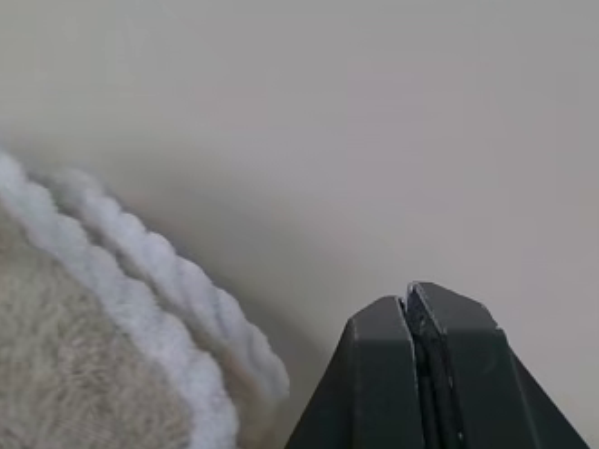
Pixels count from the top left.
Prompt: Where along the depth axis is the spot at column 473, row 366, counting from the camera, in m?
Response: 0.070 m, roughly.

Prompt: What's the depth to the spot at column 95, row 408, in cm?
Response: Estimated at 10.3 cm.

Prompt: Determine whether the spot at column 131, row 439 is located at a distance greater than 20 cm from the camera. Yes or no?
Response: No

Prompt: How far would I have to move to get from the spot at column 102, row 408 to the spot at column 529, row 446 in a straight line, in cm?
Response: It comes to 6.4 cm.

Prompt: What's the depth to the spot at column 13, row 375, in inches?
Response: Around 4.3 in.

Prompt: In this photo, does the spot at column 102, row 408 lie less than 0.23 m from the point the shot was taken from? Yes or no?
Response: Yes

